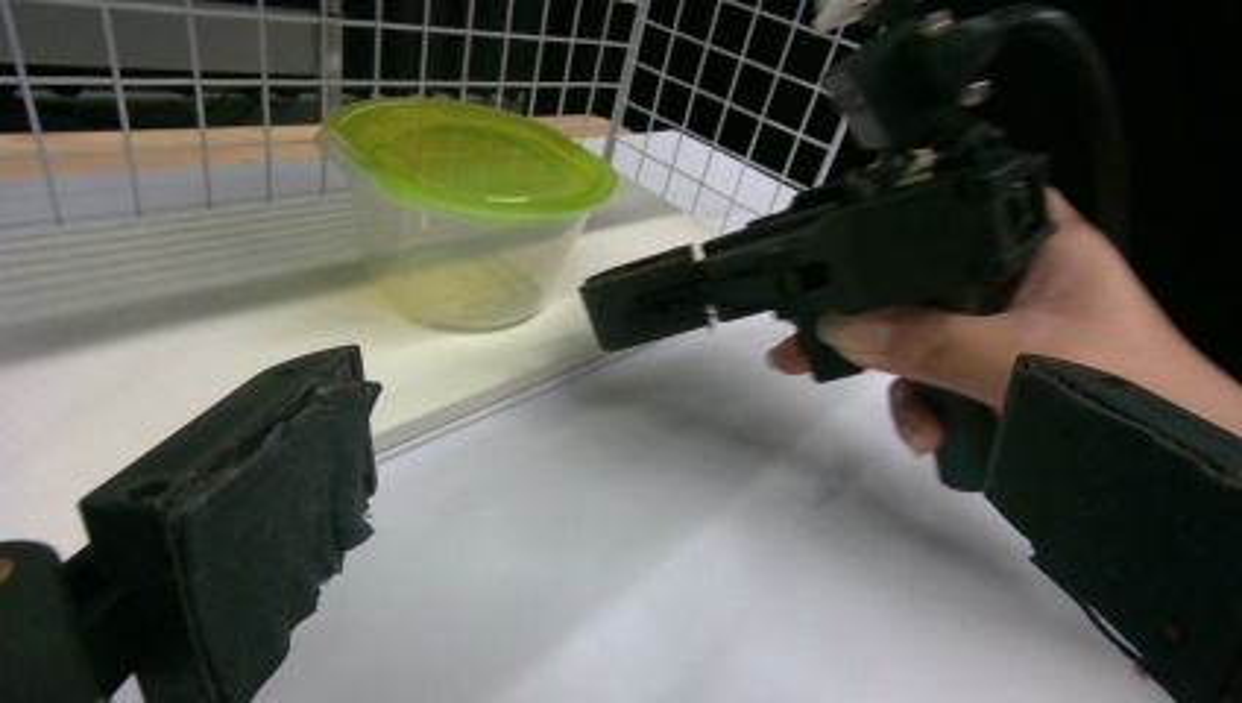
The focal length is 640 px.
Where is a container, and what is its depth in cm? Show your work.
Location: (490, 238)
Edges: (322, 127), (560, 270)
Span in the image = √((560 - 322)² + (270 - 127)²) = 278 px
Physical span ≈ 9.9 cm
Depth = focal length × physical span / span in the image = 640 × 9.9 / 278 = 22.8 cm
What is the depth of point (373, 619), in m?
0.16
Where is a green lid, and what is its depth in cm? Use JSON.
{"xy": [458, 156], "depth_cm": 25.6}
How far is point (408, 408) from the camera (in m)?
0.21
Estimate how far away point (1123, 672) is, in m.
0.21
